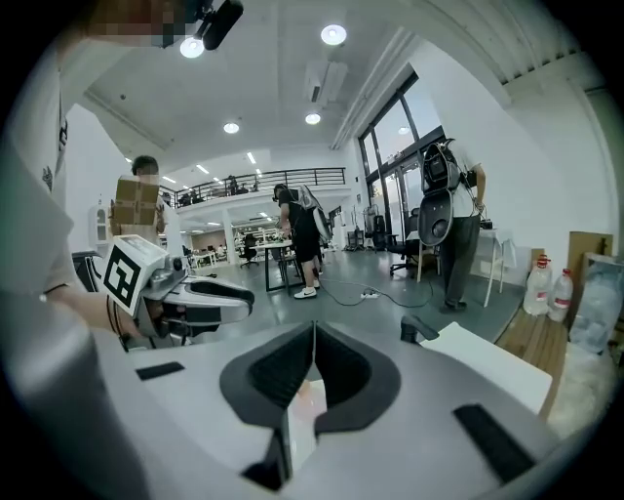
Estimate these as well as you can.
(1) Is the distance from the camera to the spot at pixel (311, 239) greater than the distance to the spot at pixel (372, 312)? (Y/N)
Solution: Y.
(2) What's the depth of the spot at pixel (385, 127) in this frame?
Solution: 371 centimetres.
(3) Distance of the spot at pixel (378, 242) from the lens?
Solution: 518 centimetres.
